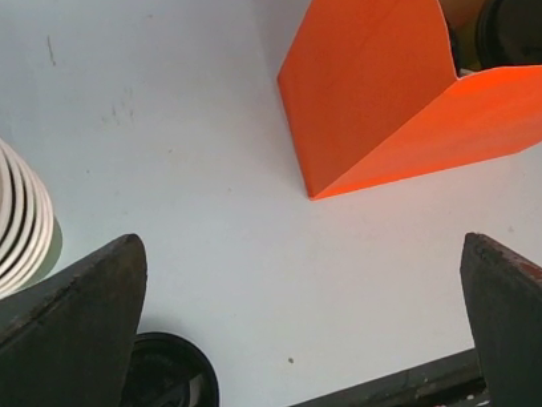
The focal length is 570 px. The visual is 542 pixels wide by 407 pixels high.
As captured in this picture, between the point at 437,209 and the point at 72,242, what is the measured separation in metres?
0.301

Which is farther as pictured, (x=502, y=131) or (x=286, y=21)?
(x=286, y=21)

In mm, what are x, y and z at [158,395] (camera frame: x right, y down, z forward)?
(-78, 135, 415)

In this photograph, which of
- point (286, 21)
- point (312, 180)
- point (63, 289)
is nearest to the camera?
point (63, 289)

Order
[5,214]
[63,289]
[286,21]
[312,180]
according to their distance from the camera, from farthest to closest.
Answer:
[286,21] > [312,180] > [5,214] > [63,289]

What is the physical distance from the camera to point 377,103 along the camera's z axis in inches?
11.83

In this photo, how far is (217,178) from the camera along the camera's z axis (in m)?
0.466

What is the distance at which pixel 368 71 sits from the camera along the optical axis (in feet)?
0.987

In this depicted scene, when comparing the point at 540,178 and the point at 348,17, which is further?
the point at 540,178

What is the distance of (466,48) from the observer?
40.9cm

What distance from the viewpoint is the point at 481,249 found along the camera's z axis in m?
0.129

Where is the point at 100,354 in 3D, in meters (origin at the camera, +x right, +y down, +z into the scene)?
(-0.034, 0.031, 0.120)

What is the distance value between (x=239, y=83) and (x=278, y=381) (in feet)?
0.798

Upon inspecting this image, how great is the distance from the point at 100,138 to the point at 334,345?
0.809 ft

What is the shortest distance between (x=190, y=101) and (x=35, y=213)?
0.200 metres

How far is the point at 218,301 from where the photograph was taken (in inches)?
17.72

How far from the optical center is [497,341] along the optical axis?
0.118 m

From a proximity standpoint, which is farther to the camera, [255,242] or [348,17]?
[255,242]

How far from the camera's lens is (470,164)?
50.7cm

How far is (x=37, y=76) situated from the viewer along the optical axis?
0.455 m

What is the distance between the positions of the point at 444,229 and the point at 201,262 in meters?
0.211

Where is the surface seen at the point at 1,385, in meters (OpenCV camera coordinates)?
(-0.037, 0.025, 0.083)

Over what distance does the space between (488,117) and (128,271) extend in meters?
0.239
